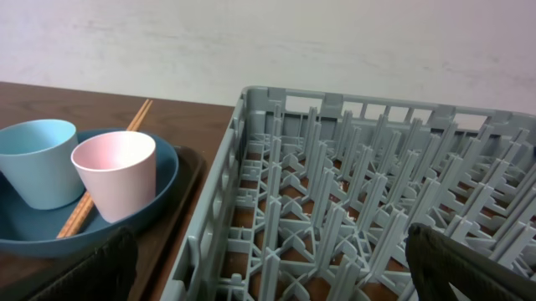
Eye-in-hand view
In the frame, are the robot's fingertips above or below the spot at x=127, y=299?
In the frame, the robot's fingertips are above the spot at x=127, y=299.
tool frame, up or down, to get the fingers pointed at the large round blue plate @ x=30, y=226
In the end effector's frame, pointing straight at the large round blue plate @ x=30, y=226 requires the gripper to move down.
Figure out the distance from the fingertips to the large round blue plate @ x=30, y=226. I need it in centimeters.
Measured from the fingertips, the large round blue plate @ x=30, y=226 is 31.9 centimeters away.
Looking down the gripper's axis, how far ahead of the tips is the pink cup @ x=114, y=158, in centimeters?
Along the gripper's pointing direction, the pink cup @ x=114, y=158 lies ahead of the fingertips by 19.9 centimeters.
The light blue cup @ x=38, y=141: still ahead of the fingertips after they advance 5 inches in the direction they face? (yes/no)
yes
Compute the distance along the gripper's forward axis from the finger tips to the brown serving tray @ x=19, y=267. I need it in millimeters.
In the pointing direction, the distance still to close between the jaws and the brown serving tray @ x=19, y=267 is 109 millimeters.
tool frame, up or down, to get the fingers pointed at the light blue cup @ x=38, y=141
In gripper coordinates, the vertical direction toward the light blue cup @ x=38, y=141 is down.
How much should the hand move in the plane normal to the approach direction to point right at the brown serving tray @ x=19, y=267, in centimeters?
The in-plane displacement from the gripper axis to the brown serving tray @ x=19, y=267 amounts to 22.9 centimeters left and 13.3 centimeters down.
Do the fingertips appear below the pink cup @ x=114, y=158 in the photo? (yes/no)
Yes.
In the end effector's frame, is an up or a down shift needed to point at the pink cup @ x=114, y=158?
In gripper coordinates, the vertical direction toward the pink cup @ x=114, y=158 is down.
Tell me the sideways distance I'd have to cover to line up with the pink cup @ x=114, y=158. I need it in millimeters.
Laterally, the pink cup @ x=114, y=158 lies away from the gripper tips by 171 millimeters left.
